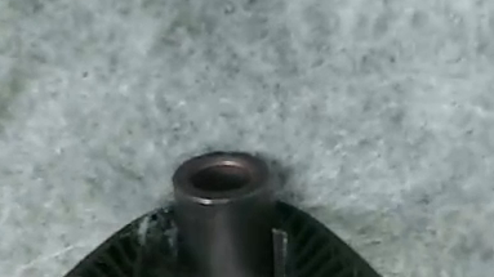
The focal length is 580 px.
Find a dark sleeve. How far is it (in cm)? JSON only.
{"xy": [223, 257], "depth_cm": 10.7}
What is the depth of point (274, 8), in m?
0.099
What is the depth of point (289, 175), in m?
0.115
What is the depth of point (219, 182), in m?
0.109
